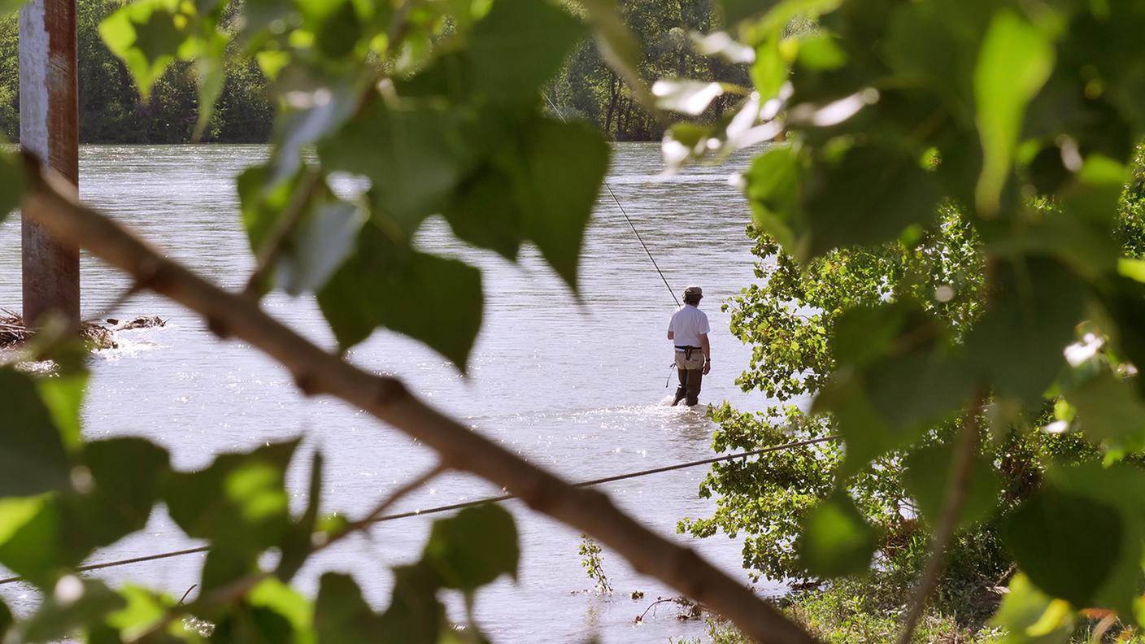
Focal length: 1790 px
Which has the larger distance to the camera, the tree branch at column 283, row 232 or the green leaf at column 1007, row 94?
Answer:
tree branch
What's the range from the camera to the bare branch at column 382, row 506 (cm)? Round it. Just the number.
Answer:
97
What's the length of the vector from the green leaf at column 1007, row 94 to the bare branch at column 382, row 506 (cm)? Round it. Just the number.
Answer:
42
What's the distance from my viewpoint to the thin twig at column 947, row 515 (cm)? Round it. Just the number.
Answer:
104
Give me the depth of pixel column 856, row 186. Answer in cm. Round it. Just the number.
Answer:
93
What is the depth value of pixel column 497, row 5 (cm)? Round it. Just the number.
Answer:
92
Measure how far the tree branch at column 283, row 232 and the thin twig at column 947, row 515 are from each other. Answer in cm. Round it. Just the number.
Answer:
42
Can you tell how far pixel column 325, row 41 is from the camera (cm)? Round it. Just the number.
Answer:
91
